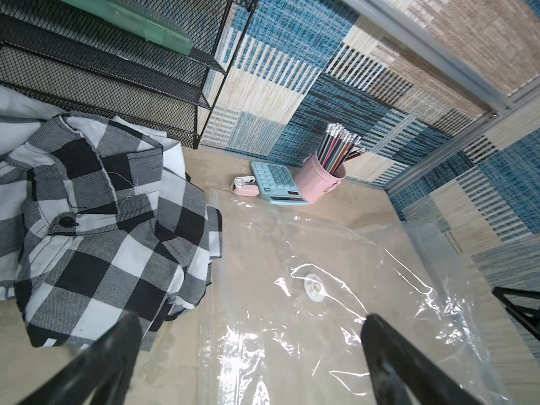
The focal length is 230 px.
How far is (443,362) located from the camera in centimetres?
57.1

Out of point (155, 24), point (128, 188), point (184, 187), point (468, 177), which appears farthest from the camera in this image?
point (468, 177)

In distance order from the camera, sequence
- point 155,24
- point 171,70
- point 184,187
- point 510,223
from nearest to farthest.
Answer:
point 155,24 → point 184,187 → point 171,70 → point 510,223

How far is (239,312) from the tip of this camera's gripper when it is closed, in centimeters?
32.8

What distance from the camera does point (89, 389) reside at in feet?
0.196

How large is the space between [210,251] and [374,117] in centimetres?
55.1

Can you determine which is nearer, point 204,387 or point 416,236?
point 204,387

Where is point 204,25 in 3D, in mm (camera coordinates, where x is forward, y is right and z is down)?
(358, -108, -271)

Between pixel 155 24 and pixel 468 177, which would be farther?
pixel 468 177

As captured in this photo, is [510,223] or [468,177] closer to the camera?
[510,223]

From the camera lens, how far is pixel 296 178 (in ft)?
2.018

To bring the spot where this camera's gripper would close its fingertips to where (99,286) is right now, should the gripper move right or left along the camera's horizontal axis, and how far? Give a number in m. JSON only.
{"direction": "left", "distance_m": 0.184}

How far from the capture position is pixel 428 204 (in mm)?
836

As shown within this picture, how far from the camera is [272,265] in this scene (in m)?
0.475

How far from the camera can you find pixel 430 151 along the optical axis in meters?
0.801

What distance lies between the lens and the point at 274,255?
488 millimetres

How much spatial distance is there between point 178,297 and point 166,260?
56mm

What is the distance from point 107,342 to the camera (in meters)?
0.069

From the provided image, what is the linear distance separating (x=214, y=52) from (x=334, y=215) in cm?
48.1

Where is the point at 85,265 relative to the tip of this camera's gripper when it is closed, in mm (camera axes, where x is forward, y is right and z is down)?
(138, -194, 15)

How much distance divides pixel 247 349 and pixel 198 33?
0.492 m

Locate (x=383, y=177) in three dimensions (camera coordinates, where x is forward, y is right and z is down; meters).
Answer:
(0.872, 0.421, -0.090)

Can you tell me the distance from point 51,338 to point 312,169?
0.516 m

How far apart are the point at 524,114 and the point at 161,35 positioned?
905 mm

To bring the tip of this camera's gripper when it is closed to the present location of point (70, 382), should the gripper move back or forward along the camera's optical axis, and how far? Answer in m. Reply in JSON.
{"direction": "back", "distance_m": 0.041}

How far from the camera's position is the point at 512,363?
62.2 centimetres

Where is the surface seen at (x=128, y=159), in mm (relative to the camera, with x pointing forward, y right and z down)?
(256, -167, -48)
